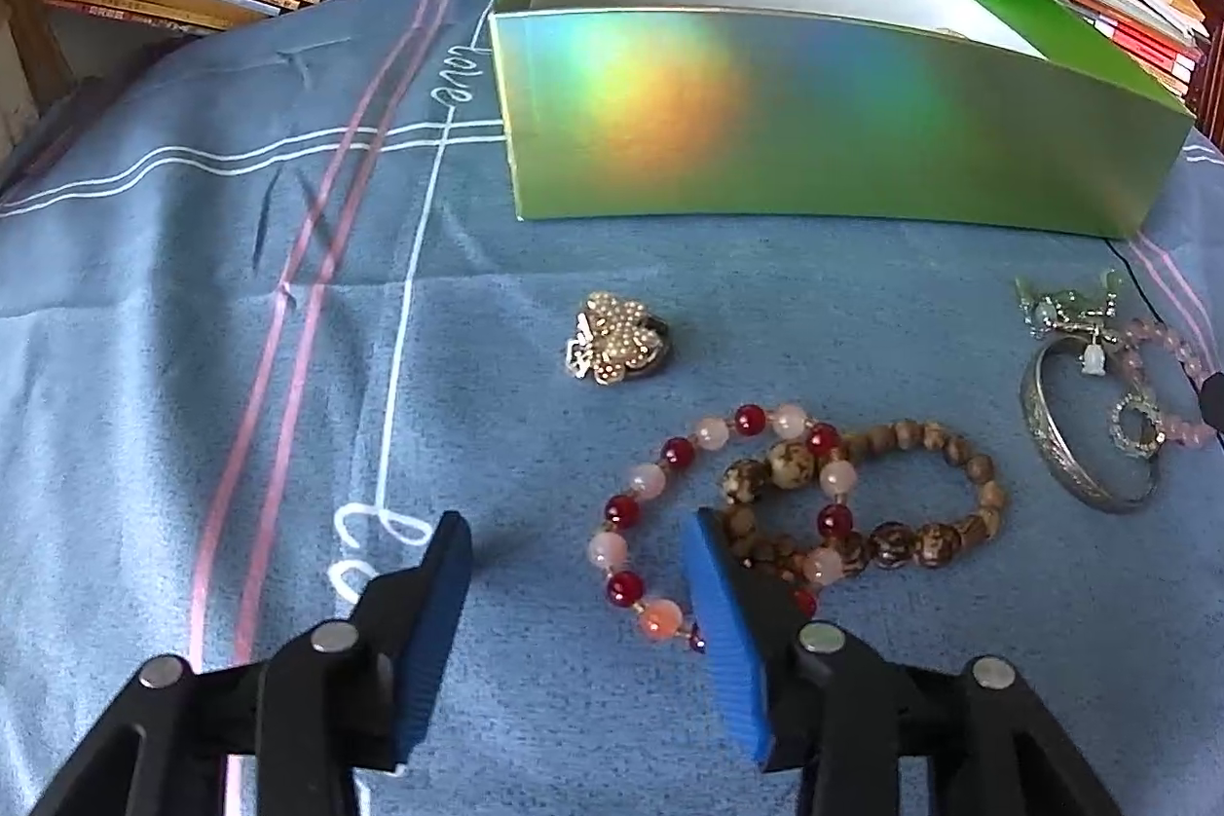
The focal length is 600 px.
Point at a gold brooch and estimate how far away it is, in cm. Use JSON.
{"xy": [619, 350], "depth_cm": 14.4}
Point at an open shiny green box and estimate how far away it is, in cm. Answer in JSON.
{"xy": [829, 114], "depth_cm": 15.3}
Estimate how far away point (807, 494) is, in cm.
13.2
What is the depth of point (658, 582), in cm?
12.3
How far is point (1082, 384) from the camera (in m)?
0.14
